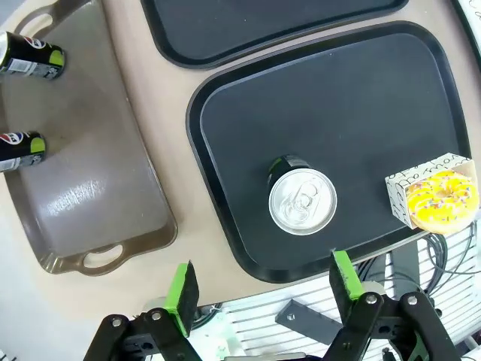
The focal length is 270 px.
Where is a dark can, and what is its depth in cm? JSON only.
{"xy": [303, 200], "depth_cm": 20.1}
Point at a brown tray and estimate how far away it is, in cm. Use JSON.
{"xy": [97, 165], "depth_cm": 33.3}
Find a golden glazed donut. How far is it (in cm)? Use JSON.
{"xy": [441, 197], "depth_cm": 23.5}
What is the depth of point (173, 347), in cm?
8.2
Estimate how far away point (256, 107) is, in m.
0.298
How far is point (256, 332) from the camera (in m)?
0.535
